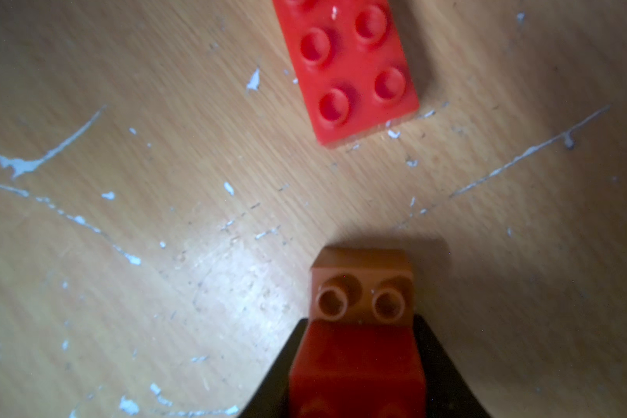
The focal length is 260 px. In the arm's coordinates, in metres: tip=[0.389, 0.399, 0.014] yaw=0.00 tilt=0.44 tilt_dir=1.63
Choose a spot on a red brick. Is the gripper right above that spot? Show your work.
Red brick: at (357, 363)
Going straight down, the gripper lands at: (354, 332)
Error right in the image ≈ 0.002 m
Error up in the image ≈ 0.009 m, ignoring height (the point only appears below the landing spot because of the viewpoint)
Image right, in the arm's axes = (cos(yaw), sin(yaw)) = (cos(0.00), sin(0.00)) = (1.000, 0.000)
Image up, in the arm's axes = (-sin(yaw), cos(yaw)) = (0.000, 1.000)
Move = error right × image right + error up × image up = 0.002 × (1.000, 0.000) + 0.009 × (0.000, 1.000) = (0.002, 0.009) m
New position = tip + move = (0.389, 0.399) + (0.002, 0.009) = (0.391, 0.408) m
Length of the move = √(0.002² + 0.009²) = 0.009 m
Lined up (within 0.02 m)? 0.009 < 0.02, so yes
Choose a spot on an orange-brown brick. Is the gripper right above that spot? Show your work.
Orange-brown brick: at (359, 275)
Going straight down, the gripper lands at: (354, 332)
Error right in the image ≈ 0.002 m
Error up in the image ≈ 0.025 m
Image right, in the arm's axes = (cos(yaw), sin(yaw)) = (cos(0.00), sin(0.00)) = (1.000, 0.000)
Image up, in the arm's axes = (-sin(yaw), cos(yaw)) = (0.000, 1.000)
Move = error right × image right + error up × image up = 0.002 × (1.000, 0.000) + 0.025 × (0.000, 1.000) = (0.002, 0.025) m
New position = tip + move = (0.389, 0.399) + (0.002, 0.025) = (0.391, 0.424) m
Length of the move = √(0.002² + 0.025²) = 0.025 m
Lined up (within 0.02 m)? 0.025 ≥ 0.02, so no
